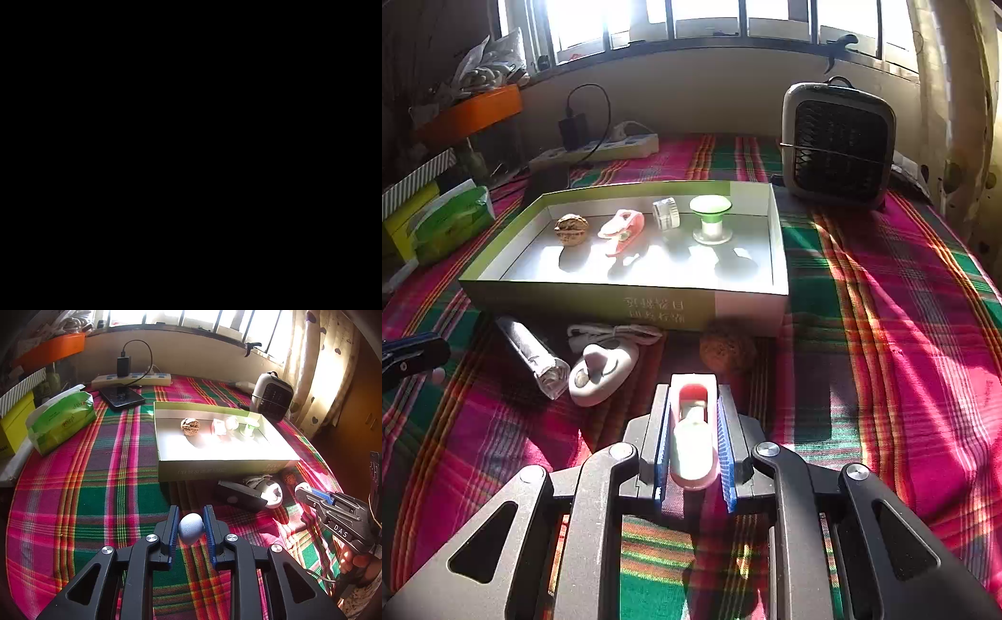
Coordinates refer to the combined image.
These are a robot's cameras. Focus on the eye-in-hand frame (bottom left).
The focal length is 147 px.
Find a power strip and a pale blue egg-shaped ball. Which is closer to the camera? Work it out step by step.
Power strip: pixel (132, 379), depth ≈ 34.5 cm
Pale blue egg-shaped ball: pixel (191, 529), depth ≈ 9.8 cm
Comparison: 9.8 < 34.5
Closer to the camera: pale blue egg-shaped ball
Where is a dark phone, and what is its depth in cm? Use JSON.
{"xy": [121, 397], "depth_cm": 28.2}
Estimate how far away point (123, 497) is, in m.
0.151
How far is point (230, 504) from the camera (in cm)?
16.6
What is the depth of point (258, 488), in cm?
18.6
